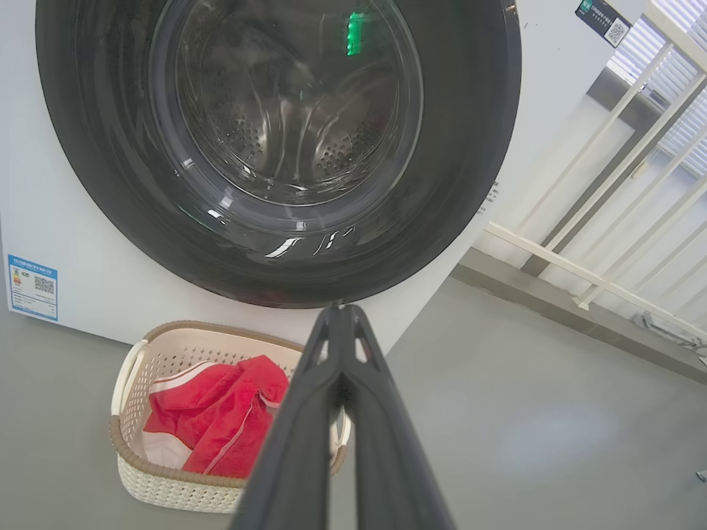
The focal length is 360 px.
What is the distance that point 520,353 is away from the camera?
1194 mm

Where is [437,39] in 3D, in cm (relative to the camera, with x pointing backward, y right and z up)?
(-32.9, 7.8, 21.1)

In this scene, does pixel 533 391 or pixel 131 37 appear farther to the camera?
pixel 533 391

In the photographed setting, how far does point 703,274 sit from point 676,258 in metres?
0.23

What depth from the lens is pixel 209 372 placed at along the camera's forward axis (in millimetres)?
463

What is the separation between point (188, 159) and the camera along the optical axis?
0.43 metres

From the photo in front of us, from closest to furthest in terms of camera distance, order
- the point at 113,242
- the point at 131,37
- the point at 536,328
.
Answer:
the point at 131,37 → the point at 113,242 → the point at 536,328

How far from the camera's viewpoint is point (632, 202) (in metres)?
1.48

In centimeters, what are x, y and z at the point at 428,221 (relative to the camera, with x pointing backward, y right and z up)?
(-42.5, 8.9, 5.0)

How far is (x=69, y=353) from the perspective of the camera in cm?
52.1

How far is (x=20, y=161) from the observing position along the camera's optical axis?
0.39m

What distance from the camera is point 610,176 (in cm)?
141.8

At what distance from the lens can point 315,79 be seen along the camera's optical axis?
1.337ft

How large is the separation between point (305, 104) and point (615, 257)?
68.93 inches

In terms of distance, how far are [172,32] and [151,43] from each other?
1.00 inches

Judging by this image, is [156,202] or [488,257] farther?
[488,257]

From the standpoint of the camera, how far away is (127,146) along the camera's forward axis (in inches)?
14.29

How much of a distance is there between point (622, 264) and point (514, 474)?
128.8 centimetres

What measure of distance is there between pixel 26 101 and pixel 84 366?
373mm

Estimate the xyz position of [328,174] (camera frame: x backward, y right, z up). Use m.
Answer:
(-0.465, -0.033, 0.118)

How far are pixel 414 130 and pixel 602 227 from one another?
5.119 feet

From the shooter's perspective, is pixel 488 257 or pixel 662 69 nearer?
pixel 662 69

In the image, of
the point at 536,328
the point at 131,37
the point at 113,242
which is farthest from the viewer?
the point at 536,328
